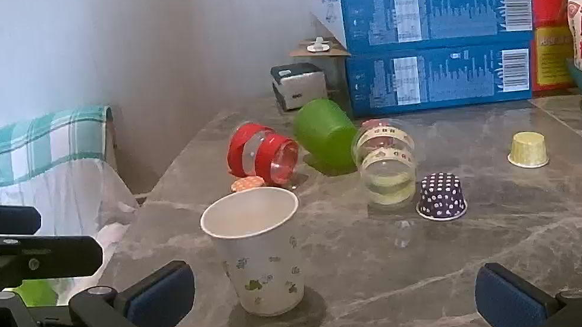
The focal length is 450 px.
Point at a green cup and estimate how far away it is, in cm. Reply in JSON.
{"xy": [326, 132], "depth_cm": 51.7}
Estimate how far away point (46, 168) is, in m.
0.849
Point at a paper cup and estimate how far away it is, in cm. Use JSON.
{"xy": [256, 269], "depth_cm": 28.7}
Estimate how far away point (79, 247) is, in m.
0.166
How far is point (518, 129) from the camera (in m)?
0.566
